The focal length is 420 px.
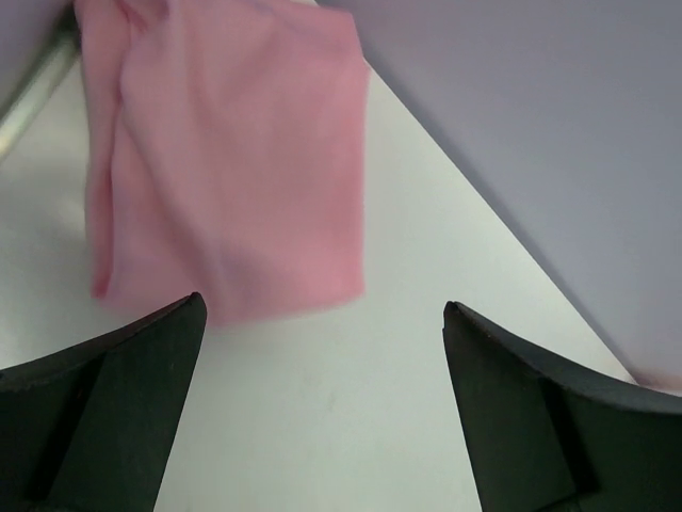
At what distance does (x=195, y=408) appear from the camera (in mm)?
301

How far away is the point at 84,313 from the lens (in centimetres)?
25.3

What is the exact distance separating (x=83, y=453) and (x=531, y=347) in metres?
0.100

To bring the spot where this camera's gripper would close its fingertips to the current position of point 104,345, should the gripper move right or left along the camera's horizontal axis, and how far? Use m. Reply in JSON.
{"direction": "left", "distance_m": 0.049}

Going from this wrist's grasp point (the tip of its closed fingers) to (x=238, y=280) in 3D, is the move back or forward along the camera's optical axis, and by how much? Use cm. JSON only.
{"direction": "forward", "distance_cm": 13.4}

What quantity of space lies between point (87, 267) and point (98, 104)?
97 mm

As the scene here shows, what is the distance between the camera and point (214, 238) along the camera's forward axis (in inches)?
10.58

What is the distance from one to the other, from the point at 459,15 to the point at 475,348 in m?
0.247

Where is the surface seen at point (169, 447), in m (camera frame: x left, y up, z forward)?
(0.050, -0.056, 0.122)

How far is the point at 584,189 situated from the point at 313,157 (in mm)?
249

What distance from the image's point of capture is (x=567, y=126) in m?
0.315

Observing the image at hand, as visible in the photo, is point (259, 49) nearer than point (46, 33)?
No

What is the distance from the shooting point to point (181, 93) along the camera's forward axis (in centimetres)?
25.6

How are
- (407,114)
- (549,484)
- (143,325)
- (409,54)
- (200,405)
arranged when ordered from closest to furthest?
(549,484) → (143,325) → (200,405) → (409,54) → (407,114)

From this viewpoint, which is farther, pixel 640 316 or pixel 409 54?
pixel 640 316

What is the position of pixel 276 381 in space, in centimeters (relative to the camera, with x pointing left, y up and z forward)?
(5.1, -9.9, 33.8)

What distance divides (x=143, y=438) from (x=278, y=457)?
0.273 meters

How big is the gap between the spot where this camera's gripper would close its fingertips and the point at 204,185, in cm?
15.6

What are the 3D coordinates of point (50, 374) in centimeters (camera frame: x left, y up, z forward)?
(5.4, -2.2, 7.7)

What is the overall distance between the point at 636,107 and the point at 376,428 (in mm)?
341

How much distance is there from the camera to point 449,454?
48.7 centimetres

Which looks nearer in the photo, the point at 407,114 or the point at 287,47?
the point at 287,47

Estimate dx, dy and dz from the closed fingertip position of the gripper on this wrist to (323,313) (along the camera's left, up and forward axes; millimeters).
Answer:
(8, -29, 208)

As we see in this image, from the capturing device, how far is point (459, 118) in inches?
14.65

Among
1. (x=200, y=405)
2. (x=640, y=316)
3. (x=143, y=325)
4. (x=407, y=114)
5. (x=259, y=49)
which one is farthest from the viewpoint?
(x=640, y=316)

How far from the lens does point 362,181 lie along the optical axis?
1.172 ft

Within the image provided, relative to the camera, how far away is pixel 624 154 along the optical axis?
310 millimetres
